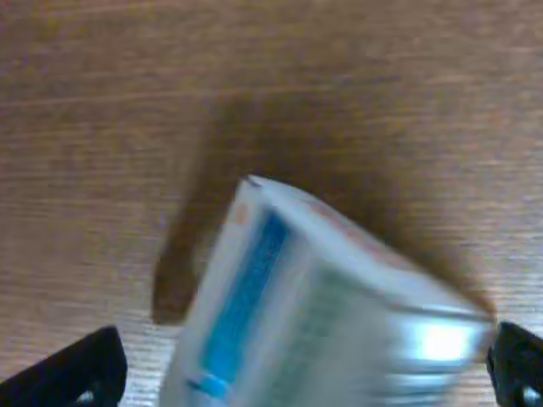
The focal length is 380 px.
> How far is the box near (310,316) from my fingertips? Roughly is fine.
approximately 1 in
